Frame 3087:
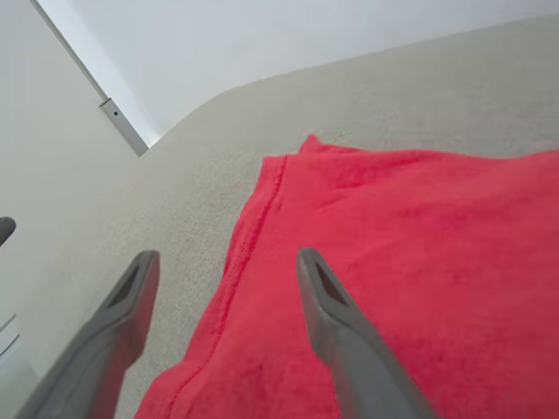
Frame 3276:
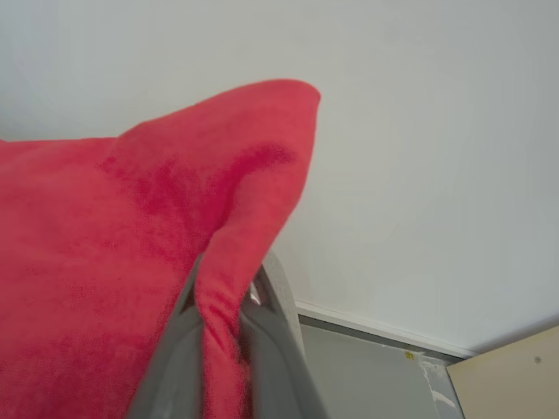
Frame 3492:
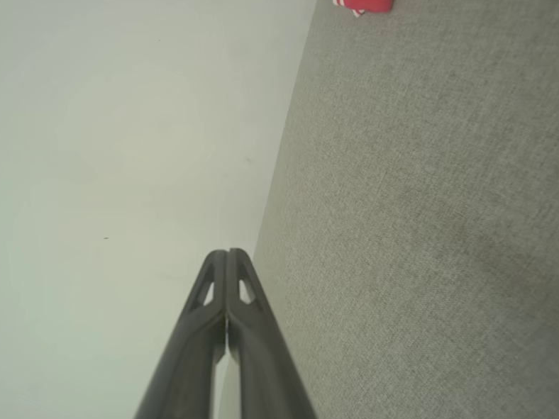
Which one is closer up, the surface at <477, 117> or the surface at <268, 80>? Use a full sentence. In the depth comparison of the surface at <477, 117> and the surface at <268, 80>, the closer one is the surface at <477, 117>.
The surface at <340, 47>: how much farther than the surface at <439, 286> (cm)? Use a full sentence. The range offset of the surface at <340, 47> beyond the surface at <439, 286> is 15.9 cm.
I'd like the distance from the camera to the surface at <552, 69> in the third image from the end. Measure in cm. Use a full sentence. The picture puts the surface at <552, 69> in the third image from the end at a depth of 23.4 cm.
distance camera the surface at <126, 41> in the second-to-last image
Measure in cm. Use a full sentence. The scene depth at the surface at <126, 41> in the second-to-last image is 32.6 cm.
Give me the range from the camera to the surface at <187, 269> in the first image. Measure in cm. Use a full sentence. The surface at <187, 269> in the first image is at a depth of 25.0 cm.
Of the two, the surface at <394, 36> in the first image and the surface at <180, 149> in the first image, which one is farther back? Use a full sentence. Given the surface at <394, 36> in the first image and the surface at <180, 149> in the first image, the farther one from the lens is the surface at <394, 36> in the first image.
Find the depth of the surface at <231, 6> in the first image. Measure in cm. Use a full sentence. The range from the camera to the surface at <231, 6> in the first image is 68.1 cm.
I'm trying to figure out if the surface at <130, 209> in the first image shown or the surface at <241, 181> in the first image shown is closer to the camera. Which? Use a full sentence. From the camera's viewpoint, the closer of the surface at <130, 209> in the first image shown and the surface at <241, 181> in the first image shown is the surface at <241, 181> in the first image shown.
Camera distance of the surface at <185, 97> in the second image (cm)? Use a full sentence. The surface at <185, 97> in the second image is at a depth of 36.5 cm.
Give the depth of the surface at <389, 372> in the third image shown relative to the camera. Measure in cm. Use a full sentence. Relative to the camera, the surface at <389, 372> in the third image shown sits at a depth of 18.8 cm.
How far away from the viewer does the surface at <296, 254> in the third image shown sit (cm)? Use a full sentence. Seen from the camera, the surface at <296, 254> in the third image shown lies at a depth of 34.5 cm.
